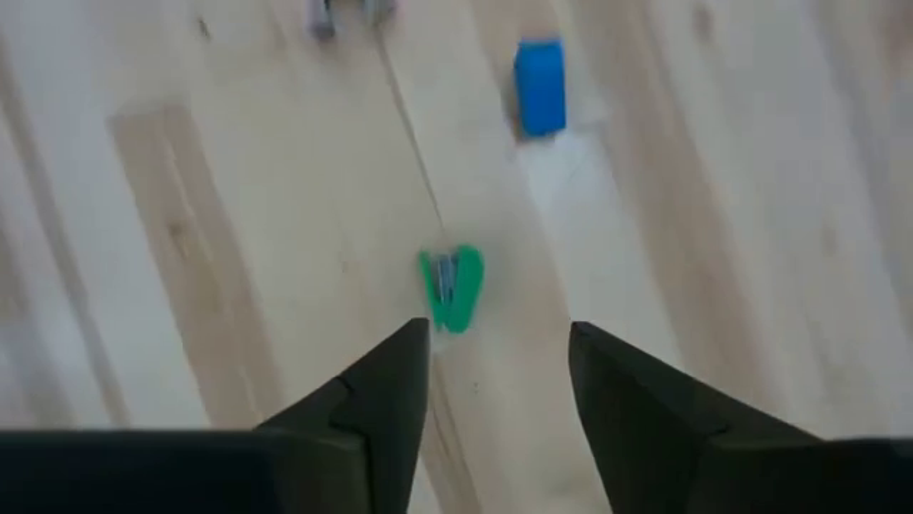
Does a 0.058 meters opening suffice to grasp the small green stapler near [452, 290] across its width?
[1] No
[2] Yes

2

distance from the bare worktop near [214, 214] to the small green stapler near [452, 290]?
[1] 0.230 meters
[2] 0.116 meters

2

The small blue stapler near [539, 86]: how long?
[1] 0.041 meters
[2] 0.088 meters
[3] 0.028 meters
[4] 0.060 meters

1

Can I get the width of the small blue stapler near [539, 86]?

0.022 meters

